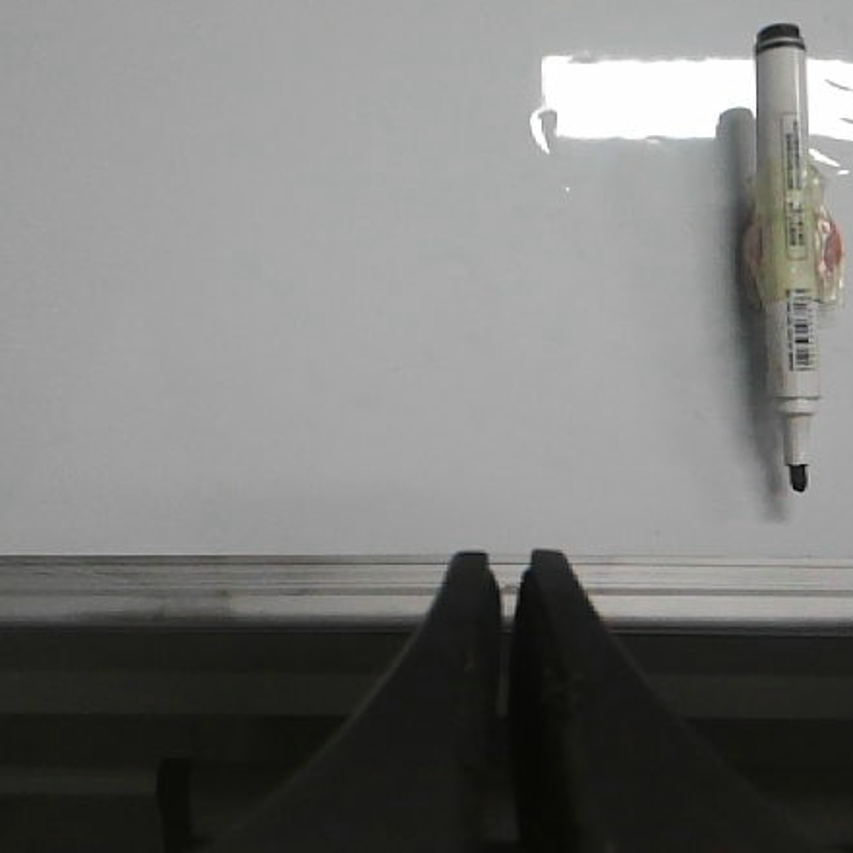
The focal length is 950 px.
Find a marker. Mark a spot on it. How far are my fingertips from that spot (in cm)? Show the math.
Where the fingertips would meet: at (508, 621), depth: about 11.6 cm
Marker: at (788, 219), depth: about 27.3 cm
Forward = object depth - fingertip depth = 27.3 - 11.6 = 15.7 cm
Right of the fingertips: about 7.9 cm
Down from the fingertips: about -7.0 cm
Total distance = sqrt(forward^2 + right^2 + down^2) = sqrt(15.7^2 + 7.9^2 + (-7.0)^2) = 18.9 cm
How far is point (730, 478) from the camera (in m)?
0.284
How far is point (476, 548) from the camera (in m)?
0.276
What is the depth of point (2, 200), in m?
0.293
